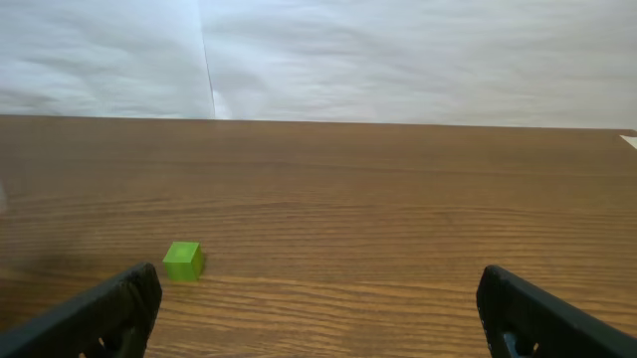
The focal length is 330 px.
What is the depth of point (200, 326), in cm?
27.0
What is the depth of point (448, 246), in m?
0.352
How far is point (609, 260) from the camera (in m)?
0.336
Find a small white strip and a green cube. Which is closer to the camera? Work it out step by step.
Small white strip: at (631, 139), depth ≈ 58.2 cm
Green cube: at (184, 257), depth ≈ 29.9 cm
Depths: 29.9 < 58.2
Closer: green cube
